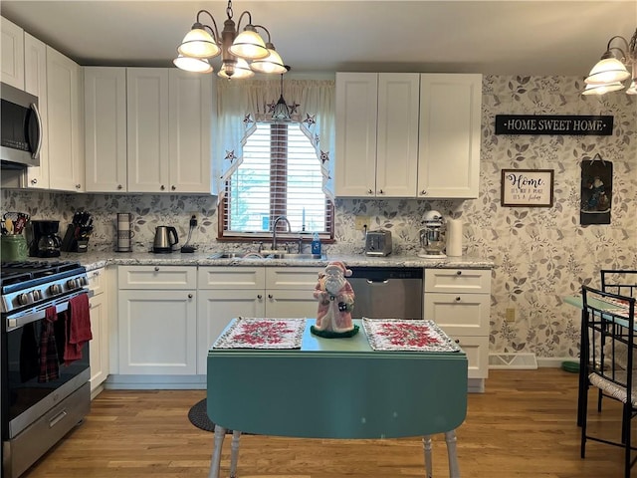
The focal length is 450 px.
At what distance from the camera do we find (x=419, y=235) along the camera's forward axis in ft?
12.4

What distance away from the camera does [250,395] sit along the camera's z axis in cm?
159

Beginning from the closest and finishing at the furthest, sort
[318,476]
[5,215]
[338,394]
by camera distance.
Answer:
[338,394] < [318,476] < [5,215]

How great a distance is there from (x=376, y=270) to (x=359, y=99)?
1311mm

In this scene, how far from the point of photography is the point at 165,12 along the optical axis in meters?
2.61

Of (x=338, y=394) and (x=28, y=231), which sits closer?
(x=338, y=394)

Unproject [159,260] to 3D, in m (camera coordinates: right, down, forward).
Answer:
(-1.12, 0.15, 3.17)

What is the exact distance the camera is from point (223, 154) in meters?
3.62

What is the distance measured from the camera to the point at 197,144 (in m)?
3.43

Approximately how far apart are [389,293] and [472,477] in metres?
1.30

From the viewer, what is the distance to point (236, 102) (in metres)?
3.63

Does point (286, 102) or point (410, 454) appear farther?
point (286, 102)

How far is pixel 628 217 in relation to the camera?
3.80 m

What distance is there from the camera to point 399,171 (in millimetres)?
3475

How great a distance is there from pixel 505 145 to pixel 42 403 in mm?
3693

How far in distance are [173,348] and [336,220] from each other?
161 cm

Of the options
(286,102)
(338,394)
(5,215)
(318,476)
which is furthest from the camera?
(286,102)

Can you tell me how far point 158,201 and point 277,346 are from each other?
2.51 m

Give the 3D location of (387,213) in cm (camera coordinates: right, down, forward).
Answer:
(58, -21, 380)

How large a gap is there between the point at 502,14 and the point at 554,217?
1.90 m

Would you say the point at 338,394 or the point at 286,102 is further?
the point at 286,102

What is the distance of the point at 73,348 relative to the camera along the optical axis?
8.13ft

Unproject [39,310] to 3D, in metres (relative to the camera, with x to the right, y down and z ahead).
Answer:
(-1.38, 0.35, 2.23)
